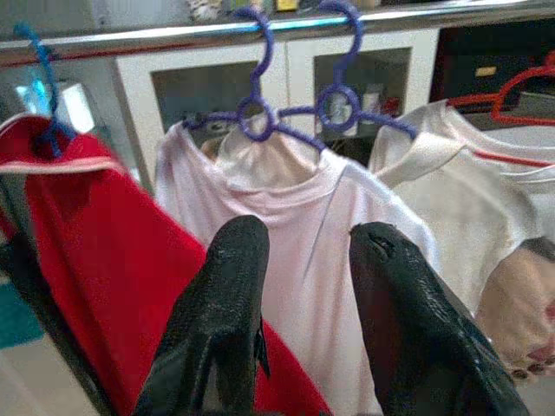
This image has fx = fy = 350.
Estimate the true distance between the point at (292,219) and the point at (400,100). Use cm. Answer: 78.1 cm.
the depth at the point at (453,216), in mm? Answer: 318 mm.
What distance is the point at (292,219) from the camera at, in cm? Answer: 33.1 cm.
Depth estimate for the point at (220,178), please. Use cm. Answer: 36.9 cm.
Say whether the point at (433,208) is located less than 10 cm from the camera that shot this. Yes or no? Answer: No.
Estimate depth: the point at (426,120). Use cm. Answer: 43.3 cm.
